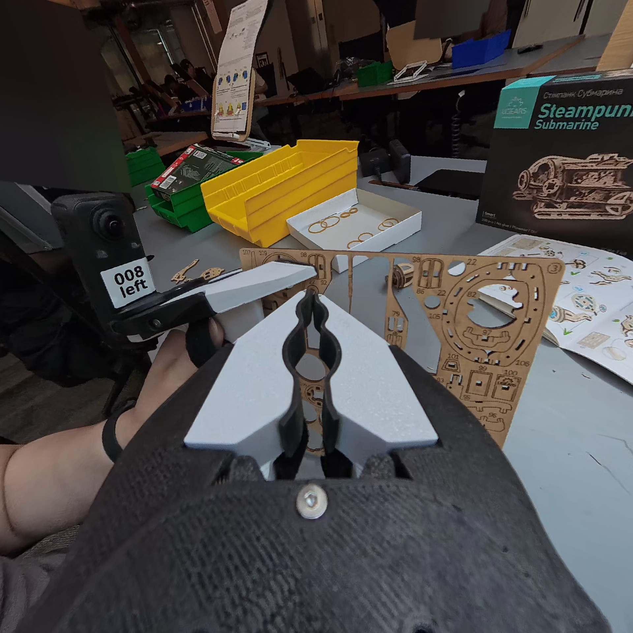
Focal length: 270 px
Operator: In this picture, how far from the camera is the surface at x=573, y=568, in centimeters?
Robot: 16.2
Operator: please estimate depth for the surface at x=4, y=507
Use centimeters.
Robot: 23.2
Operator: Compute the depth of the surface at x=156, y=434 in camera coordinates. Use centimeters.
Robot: 6.6
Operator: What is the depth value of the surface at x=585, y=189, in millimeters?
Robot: 306
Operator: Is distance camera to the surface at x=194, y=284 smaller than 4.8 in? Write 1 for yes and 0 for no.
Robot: 0
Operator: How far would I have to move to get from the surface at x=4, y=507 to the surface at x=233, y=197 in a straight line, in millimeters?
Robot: 600
